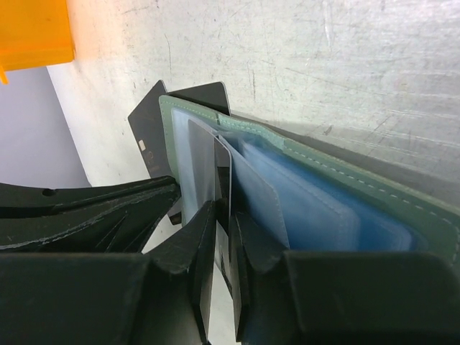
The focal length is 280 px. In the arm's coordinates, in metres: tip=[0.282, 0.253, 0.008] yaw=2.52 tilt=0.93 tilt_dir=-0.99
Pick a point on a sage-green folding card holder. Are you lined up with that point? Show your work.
Sage-green folding card holder: at (433, 218)
Spot straight below the gripper: (234, 201)
Error right in the picture ≈ 0.082 m
Error up in the picture ≈ 0.048 m, ignoring height (the point only appears below the landing spot because of the viewpoint)
Picture right, in the arm's axes = (cos(yaw), sin(yaw)) = (cos(2.52), sin(2.52)) = (-0.813, 0.582)
Picture up, in the arm's axes = (-sin(yaw), cos(yaw)) = (-0.582, -0.813)
Move = error right * picture right + error up * picture up = 0.082 * (-0.813, 0.582) + 0.048 * (-0.582, -0.813) = (-0.095, 0.009) m
Target = tip + move = (0.282, 0.253) + (-0.095, 0.009) = (0.187, 0.262) m
Distance to move = sqrt((-0.095)^2 + 0.009^2) = 0.095 m
Lined up (within 0.02 m)? 0.095 >= 0.02, so no
